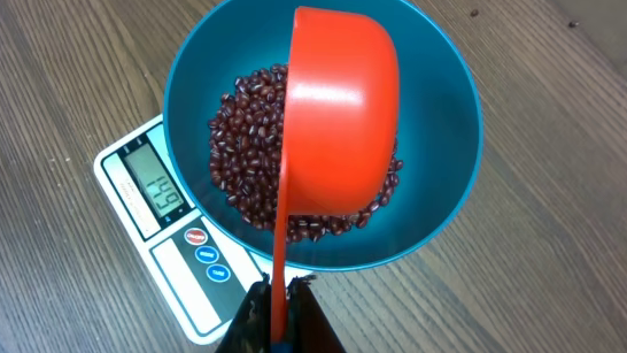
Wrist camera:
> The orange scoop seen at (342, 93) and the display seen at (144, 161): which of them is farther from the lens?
The display
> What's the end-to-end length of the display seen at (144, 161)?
0.051 m
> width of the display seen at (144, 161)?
0.021 m
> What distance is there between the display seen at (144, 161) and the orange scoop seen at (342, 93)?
0.202 m
